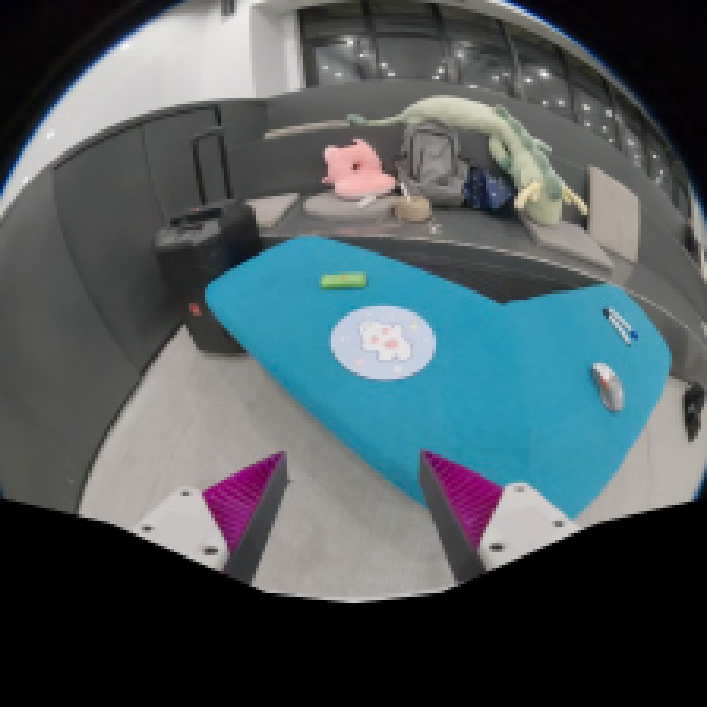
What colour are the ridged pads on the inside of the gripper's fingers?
The ridged pads are magenta-purple.

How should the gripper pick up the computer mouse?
Grip it gently by its two long sides and lift it straight up, without squeezing hard or pressing its buttons.

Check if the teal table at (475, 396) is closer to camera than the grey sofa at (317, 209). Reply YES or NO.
YES

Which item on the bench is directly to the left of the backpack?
A plush neck pillow is directly to the left of the backpack.

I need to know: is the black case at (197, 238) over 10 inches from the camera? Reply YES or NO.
YES

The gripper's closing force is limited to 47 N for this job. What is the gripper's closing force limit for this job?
The closing force limit is 47 N.

